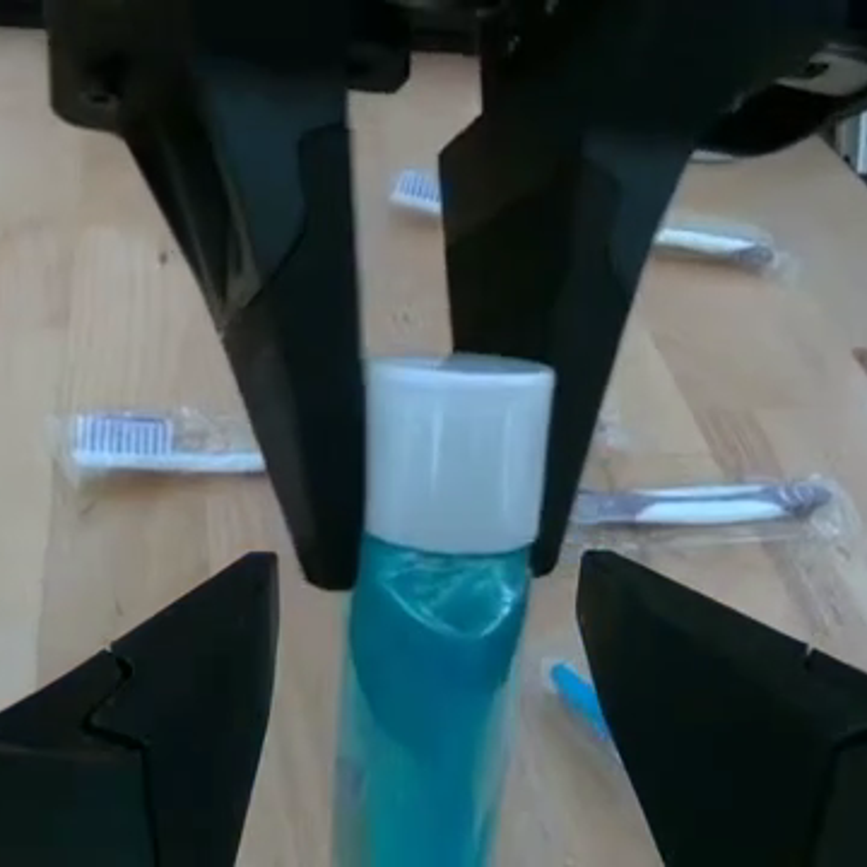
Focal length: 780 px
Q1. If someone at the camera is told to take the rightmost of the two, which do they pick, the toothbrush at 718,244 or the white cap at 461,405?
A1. The toothbrush.

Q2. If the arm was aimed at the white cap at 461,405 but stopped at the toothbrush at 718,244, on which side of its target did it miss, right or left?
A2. Right.

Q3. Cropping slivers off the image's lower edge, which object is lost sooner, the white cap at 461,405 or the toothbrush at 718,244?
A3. The white cap.

